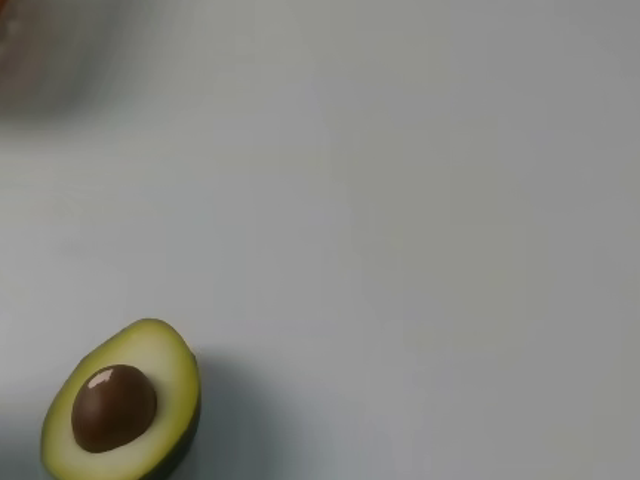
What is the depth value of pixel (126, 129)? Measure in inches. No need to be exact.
21 inches

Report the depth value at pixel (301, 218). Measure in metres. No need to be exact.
0.48 metres

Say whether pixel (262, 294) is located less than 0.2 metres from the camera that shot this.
No

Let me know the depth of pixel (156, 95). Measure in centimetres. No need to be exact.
54 centimetres

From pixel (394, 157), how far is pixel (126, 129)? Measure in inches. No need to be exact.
6 inches

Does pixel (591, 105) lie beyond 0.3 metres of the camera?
Yes

